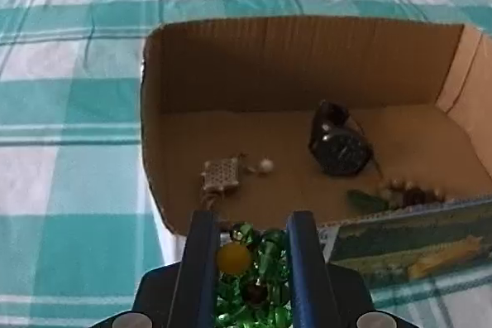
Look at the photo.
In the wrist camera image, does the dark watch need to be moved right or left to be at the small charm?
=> Left.
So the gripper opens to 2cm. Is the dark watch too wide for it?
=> Yes.
